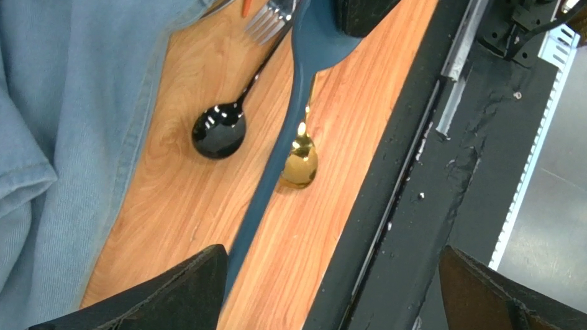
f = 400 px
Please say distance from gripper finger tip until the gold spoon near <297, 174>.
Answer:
19.1 centimeters.
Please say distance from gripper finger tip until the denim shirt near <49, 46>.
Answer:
27.8 centimeters.
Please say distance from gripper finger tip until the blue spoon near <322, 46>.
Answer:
7.8 centimeters.
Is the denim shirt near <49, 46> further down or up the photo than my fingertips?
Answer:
Up.
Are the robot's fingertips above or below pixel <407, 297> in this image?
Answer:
Above.
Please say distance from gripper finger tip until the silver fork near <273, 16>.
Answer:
27.3 centimeters.
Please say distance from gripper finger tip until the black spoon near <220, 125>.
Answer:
20.5 centimeters.
